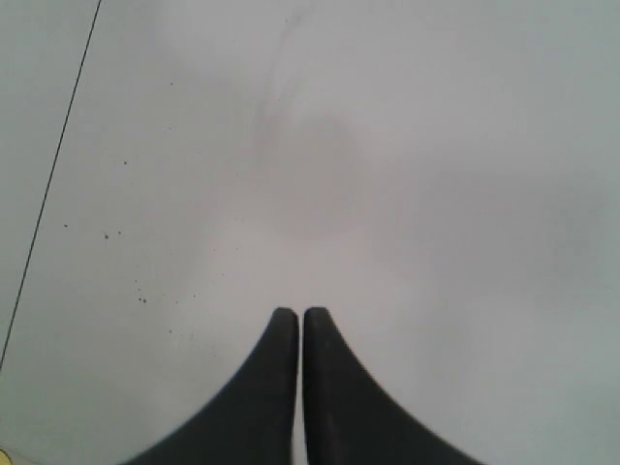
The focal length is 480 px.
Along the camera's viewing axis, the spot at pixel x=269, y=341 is 10.0 centimetres out.
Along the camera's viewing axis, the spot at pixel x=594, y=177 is 38.1 centimetres out.
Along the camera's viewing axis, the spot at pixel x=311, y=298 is 40.3 centimetres out.
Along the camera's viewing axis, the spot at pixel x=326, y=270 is 40.3 centimetres out.
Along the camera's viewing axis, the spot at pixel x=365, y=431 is 6.8 centimetres out.
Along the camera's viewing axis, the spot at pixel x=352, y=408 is 7.4 centimetres out.
